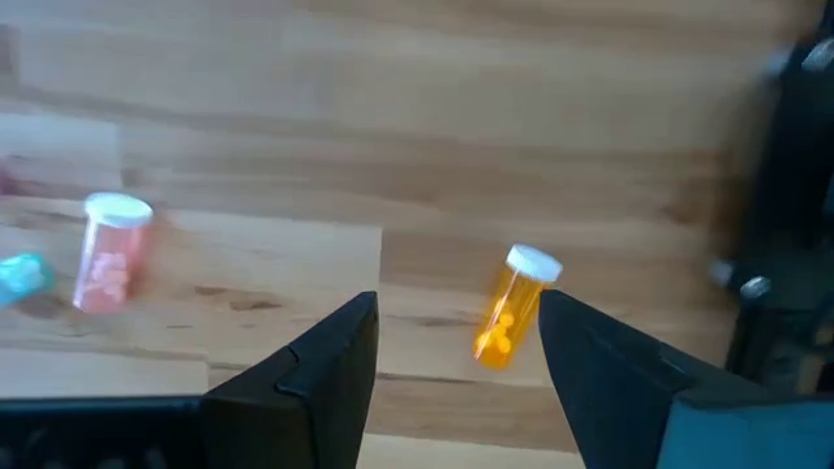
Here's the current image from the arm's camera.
The orange bottle located at x=515, y=306 is located 13.5 centimetres from the end effector's fingertips.
To center on the red-pink bottle located at x=108, y=254, the arm must translate left.
The red-pink bottle located at x=108, y=254 lies ahead of the gripper tips, along the gripper axis, by 12.5 centimetres.
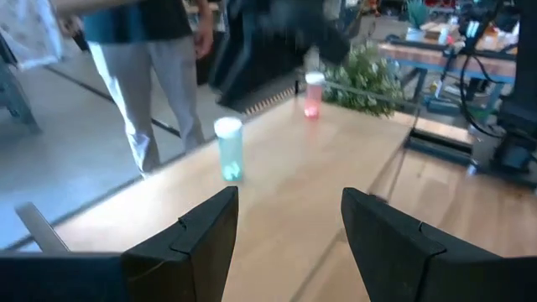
The pale green bottle is located 16.5 centimetres from the end effector's fingertips.
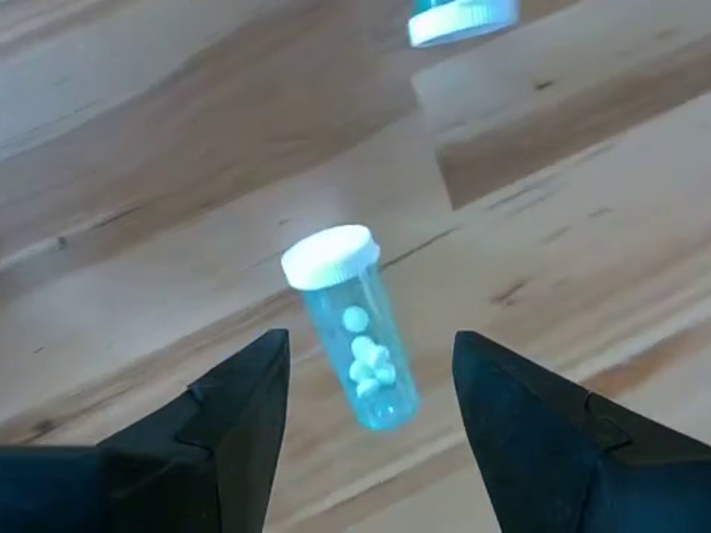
The pale green bottle located at x=356, y=333 is located 4.5 centimetres from the end effector's fingertips.
